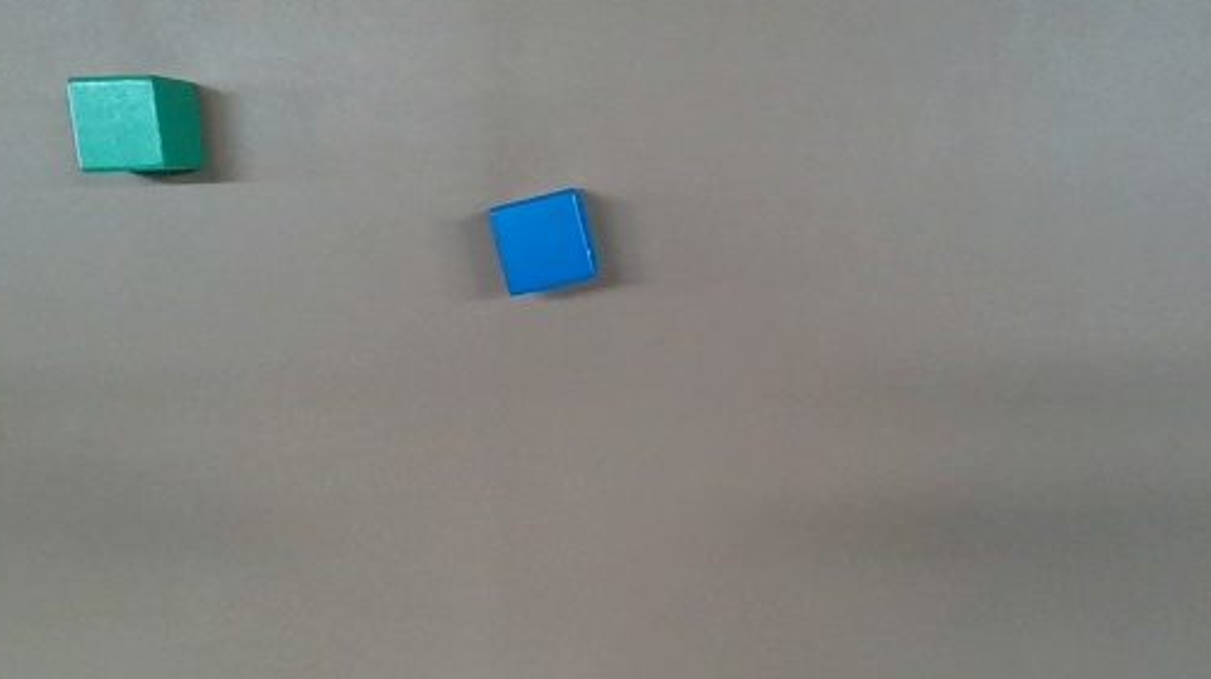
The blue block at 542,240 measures 0.053 meters across.
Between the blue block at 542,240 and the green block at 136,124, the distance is 0.228 meters.
